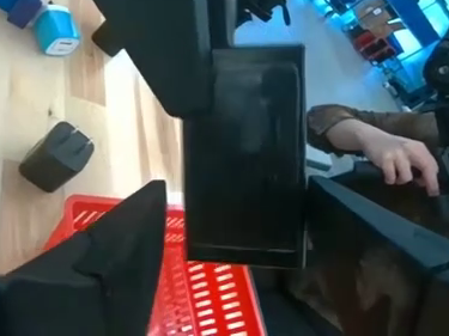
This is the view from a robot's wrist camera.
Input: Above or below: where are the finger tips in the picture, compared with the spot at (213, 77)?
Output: Below.
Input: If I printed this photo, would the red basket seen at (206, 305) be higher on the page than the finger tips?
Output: No.
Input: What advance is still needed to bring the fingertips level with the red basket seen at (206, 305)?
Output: Approx. 149 mm.
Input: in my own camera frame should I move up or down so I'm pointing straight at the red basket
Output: Down.
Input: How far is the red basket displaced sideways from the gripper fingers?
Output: 10 mm to the left.
